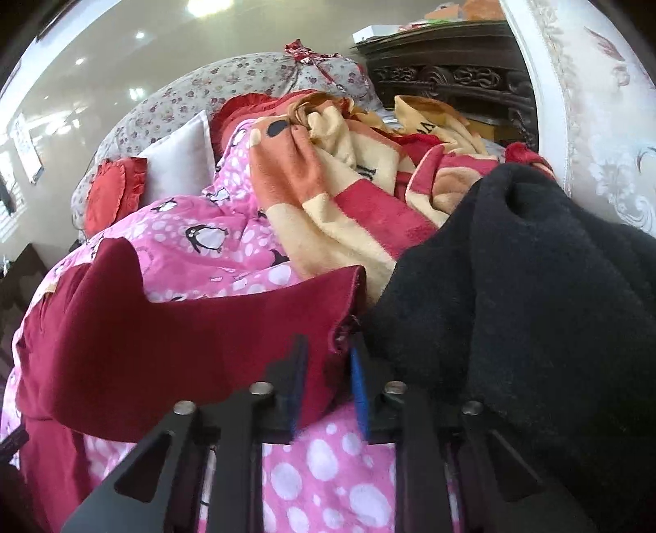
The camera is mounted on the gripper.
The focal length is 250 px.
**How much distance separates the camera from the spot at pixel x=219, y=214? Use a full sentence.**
The distance from the camera to the spot at pixel x=219, y=214 is 12.7 inches.

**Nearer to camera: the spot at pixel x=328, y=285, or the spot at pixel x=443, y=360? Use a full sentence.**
Looking at the spot at pixel x=328, y=285 and the spot at pixel x=443, y=360, the camera sits closer to the spot at pixel x=443, y=360.

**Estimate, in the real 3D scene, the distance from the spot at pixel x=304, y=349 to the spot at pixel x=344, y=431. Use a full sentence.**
The spot at pixel x=344, y=431 lies at a distance from the spot at pixel x=304, y=349 of about 2.2 inches.

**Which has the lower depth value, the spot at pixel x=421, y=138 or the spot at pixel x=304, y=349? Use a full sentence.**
Depth-wise, of the spot at pixel x=421, y=138 and the spot at pixel x=304, y=349, the nearer is the spot at pixel x=304, y=349.

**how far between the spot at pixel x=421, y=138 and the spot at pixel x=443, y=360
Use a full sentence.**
From the spot at pixel x=421, y=138 to the spot at pixel x=443, y=360 it is 10.7 inches.

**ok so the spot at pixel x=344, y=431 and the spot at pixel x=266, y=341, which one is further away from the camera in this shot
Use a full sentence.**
Measured from the camera, the farther of the spot at pixel x=344, y=431 and the spot at pixel x=266, y=341 is the spot at pixel x=266, y=341.

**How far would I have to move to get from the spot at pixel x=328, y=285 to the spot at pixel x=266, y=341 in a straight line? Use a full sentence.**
Between the spot at pixel x=328, y=285 and the spot at pixel x=266, y=341, the distance is 1.8 inches.

